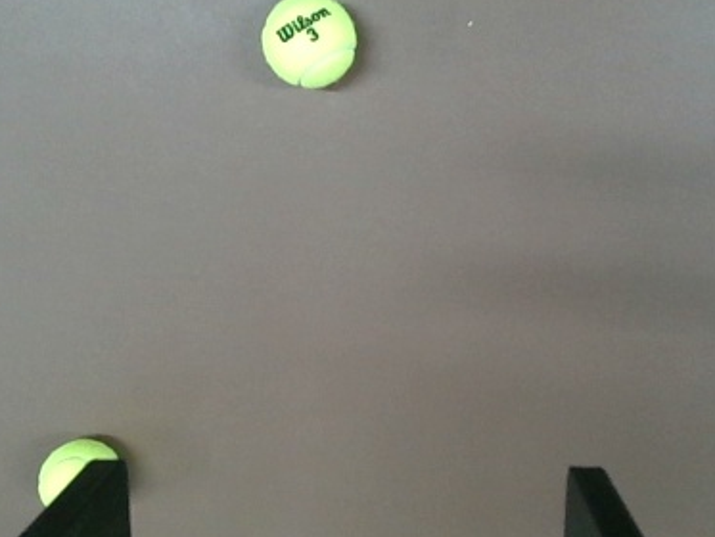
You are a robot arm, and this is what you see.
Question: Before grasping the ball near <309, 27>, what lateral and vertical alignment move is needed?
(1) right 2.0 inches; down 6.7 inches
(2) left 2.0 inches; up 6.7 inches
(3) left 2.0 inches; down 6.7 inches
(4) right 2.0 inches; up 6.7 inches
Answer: 2

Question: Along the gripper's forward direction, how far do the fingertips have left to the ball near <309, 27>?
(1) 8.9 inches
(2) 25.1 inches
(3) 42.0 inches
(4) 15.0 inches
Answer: 4

